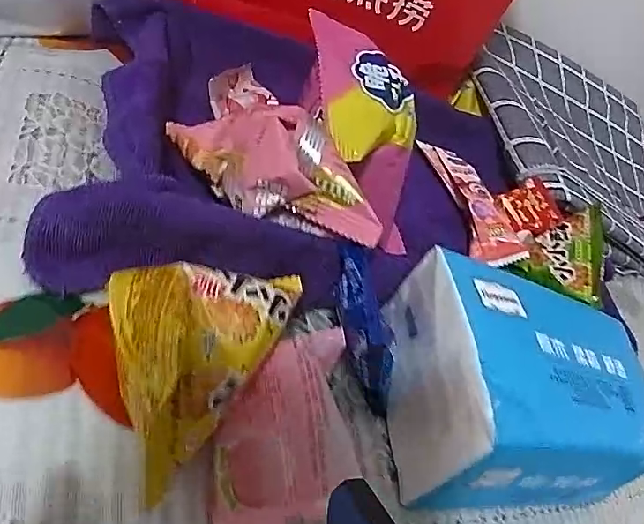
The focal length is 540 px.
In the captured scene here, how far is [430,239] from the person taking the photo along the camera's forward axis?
32.7 centimetres

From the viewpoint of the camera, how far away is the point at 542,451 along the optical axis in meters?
0.182

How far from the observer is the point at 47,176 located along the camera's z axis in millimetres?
215

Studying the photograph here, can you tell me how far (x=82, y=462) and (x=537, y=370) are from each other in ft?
0.550

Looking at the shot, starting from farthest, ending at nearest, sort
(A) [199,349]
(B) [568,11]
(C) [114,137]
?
(B) [568,11]
(C) [114,137]
(A) [199,349]

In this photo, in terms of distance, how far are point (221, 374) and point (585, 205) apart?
37.2cm

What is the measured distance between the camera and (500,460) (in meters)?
0.177

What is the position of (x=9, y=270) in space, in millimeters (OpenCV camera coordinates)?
(-114, 1, 177)

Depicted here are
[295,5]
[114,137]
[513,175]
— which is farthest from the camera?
[513,175]

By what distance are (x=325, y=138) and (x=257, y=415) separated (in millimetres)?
108

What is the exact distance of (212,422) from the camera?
0.152 m

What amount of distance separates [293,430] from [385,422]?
2.48 inches

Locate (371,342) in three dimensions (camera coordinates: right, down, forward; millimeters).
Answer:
(18, 28, 193)

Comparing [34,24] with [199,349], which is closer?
[199,349]

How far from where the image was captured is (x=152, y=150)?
20.9 cm

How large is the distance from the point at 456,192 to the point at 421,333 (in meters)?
0.176

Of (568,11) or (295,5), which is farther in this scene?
(568,11)

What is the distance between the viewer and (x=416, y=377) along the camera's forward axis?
212 millimetres

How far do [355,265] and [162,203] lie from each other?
7.4 centimetres

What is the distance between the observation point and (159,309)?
0.147m

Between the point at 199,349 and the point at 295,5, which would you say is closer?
the point at 199,349

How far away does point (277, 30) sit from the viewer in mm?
360

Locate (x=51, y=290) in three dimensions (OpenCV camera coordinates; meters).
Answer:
(-0.097, 0.009, 0.179)
